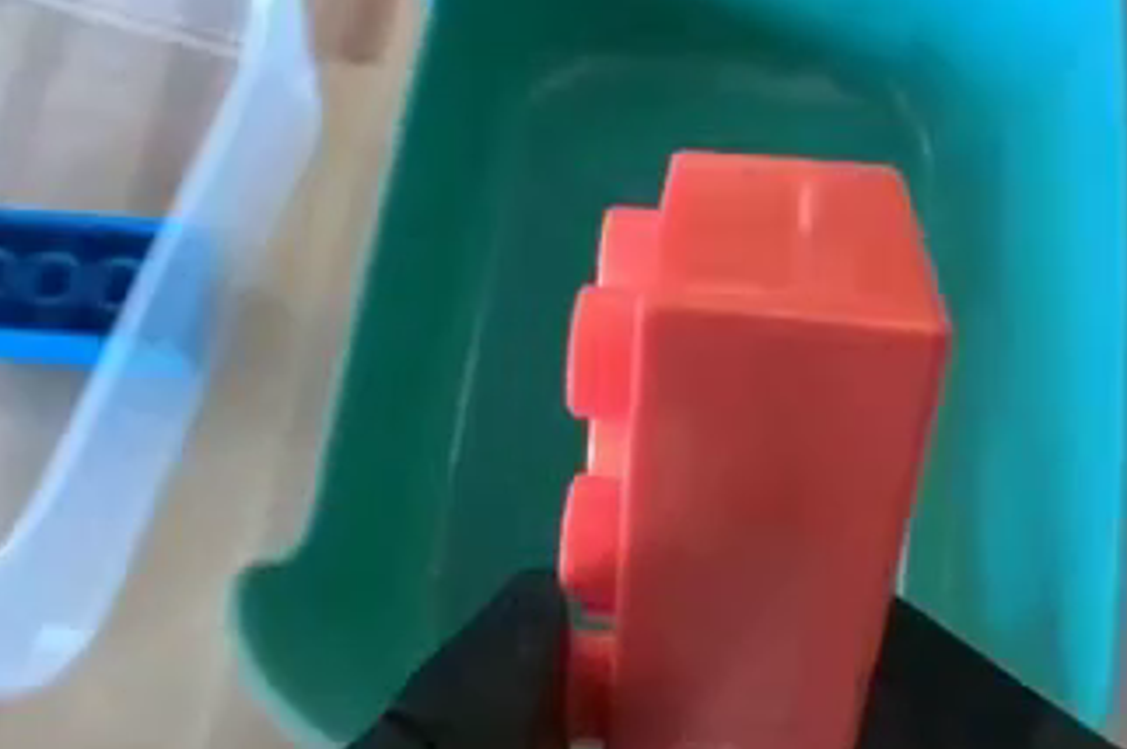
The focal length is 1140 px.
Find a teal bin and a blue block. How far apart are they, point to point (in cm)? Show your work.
Teal bin: pixel (880, 22), depth: about 27.7 cm
Blue block: pixel (26, 274), depth: about 26.5 cm
Difference in the image plane: about 21.3 cm
Depth difference = 27.7 - 26.5 = 1.2 cm
Total distance = sqrt(difference in the image plane^2 + depth difference^2) = sqrt(21.3^2 + 1.2^2) = 21.3 cm
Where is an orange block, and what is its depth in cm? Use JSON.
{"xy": [757, 362], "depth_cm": 7.0}
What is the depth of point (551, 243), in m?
0.28
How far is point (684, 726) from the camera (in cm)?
8.6
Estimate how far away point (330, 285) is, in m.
0.29
